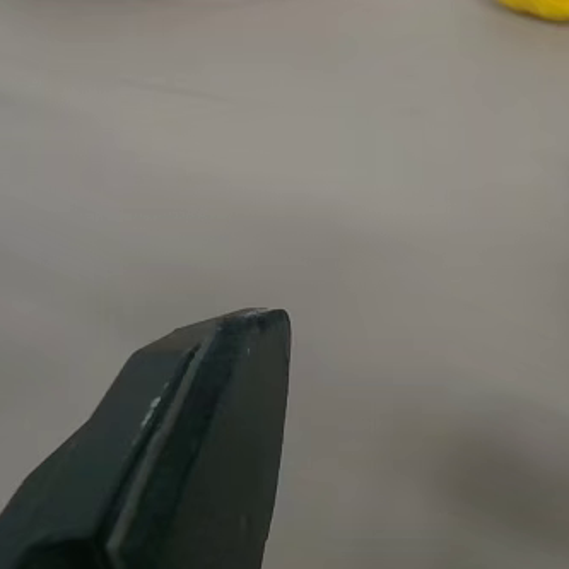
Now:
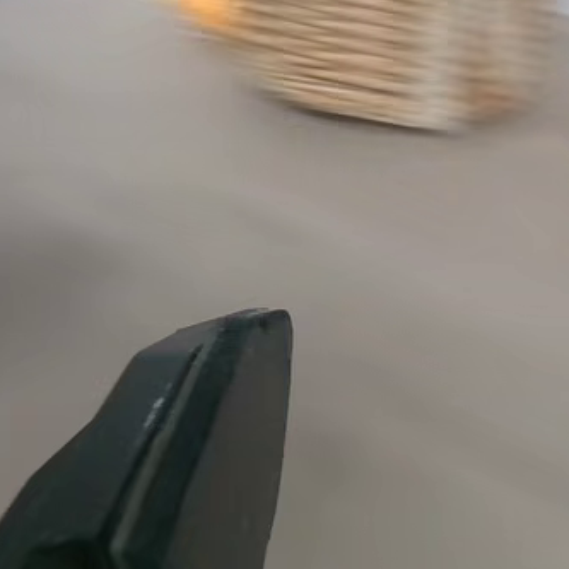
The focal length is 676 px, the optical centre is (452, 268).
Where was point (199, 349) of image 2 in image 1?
on the gripper
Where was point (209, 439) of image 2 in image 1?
on the gripper
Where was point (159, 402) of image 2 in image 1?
on the gripper
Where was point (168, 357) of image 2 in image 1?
on the gripper
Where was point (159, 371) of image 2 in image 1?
on the gripper
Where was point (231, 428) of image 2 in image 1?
on the gripper
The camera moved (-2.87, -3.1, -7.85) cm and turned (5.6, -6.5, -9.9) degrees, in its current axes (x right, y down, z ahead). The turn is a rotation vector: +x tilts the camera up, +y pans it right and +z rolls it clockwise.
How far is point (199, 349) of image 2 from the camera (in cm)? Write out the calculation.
Match in image 1: it moves with the camera, so can't triangulate
Estimated depth ≈ 7.5 cm
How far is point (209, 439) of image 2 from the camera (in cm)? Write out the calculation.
Match in image 1: it moves with the camera, so can't triangulate
Estimated depth ≈ 6.4 cm
